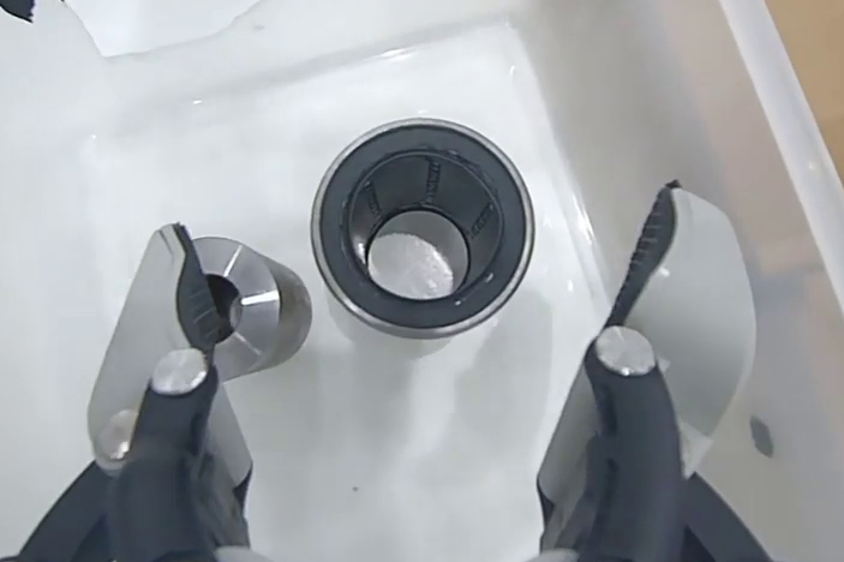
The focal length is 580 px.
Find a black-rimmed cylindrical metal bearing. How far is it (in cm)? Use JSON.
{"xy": [502, 217], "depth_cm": 13.2}
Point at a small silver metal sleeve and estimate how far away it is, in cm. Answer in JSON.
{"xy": [265, 315], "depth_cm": 14.6}
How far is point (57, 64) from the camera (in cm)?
17.0
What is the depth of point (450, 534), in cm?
18.6
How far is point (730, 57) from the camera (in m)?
0.116
